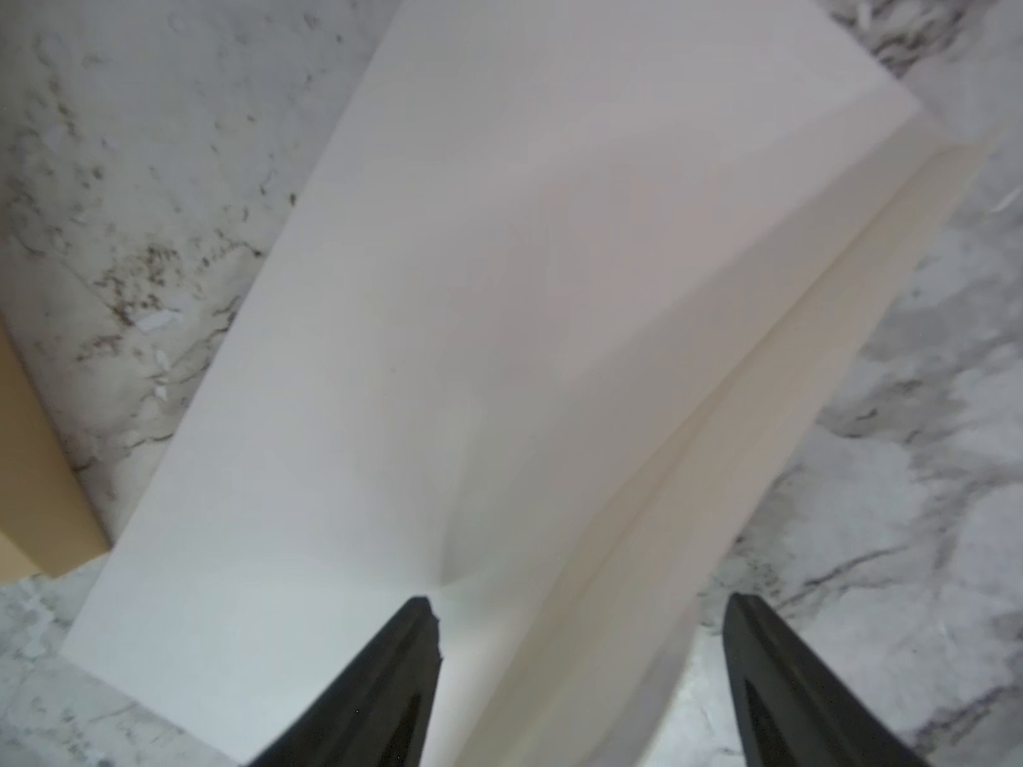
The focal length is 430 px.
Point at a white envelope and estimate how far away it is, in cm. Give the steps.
Pixel: (519, 299)
Edge pixels: (276, 242), (752, 511)
Size in the image = sqrt((752 - 276)^2 + (511 - 242)^2) = 547 px
Actual size ≈ 12.4 cm
Depth = focal length * actual size / size in the image = 430 * 12.4 / 547 = 9.7 cm
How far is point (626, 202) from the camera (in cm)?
9.4
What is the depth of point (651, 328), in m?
0.098
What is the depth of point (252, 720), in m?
0.116
